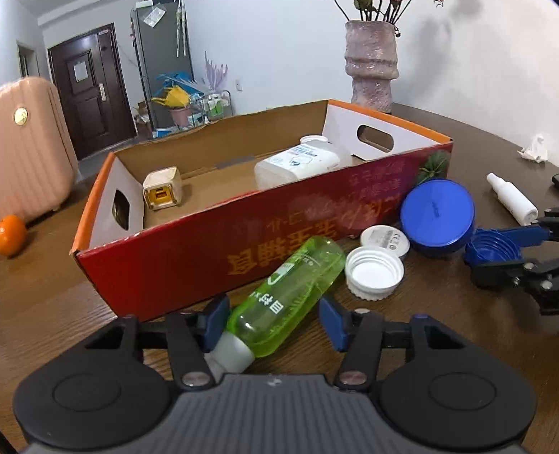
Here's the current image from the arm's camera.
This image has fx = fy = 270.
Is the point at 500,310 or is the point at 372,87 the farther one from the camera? the point at 372,87
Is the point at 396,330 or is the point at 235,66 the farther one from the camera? the point at 235,66
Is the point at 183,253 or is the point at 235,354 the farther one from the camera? the point at 183,253
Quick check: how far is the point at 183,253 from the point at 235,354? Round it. 7 centimetres
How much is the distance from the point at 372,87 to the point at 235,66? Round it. 144 centimetres
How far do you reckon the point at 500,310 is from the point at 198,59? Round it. 286 centimetres
